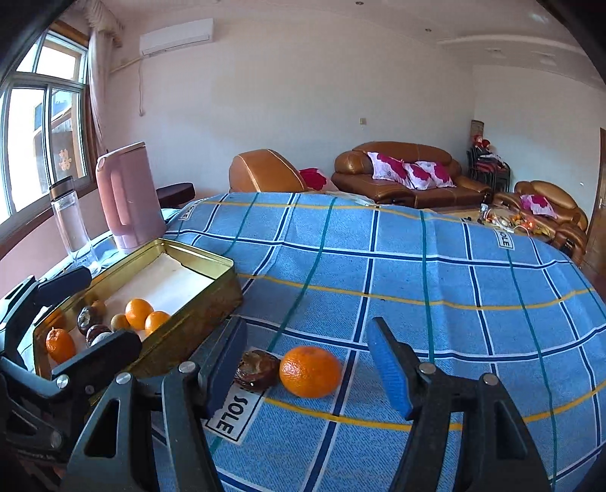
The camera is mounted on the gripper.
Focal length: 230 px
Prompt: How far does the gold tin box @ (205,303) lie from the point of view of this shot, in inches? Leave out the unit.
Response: 8.6

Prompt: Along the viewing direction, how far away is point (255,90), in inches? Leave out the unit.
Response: 75.4

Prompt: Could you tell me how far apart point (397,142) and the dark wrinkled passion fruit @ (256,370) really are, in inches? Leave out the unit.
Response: 122.2

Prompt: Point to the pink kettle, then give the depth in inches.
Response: (129,197), 14.0 inches

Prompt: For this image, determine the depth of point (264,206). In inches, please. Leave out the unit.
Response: 16.6

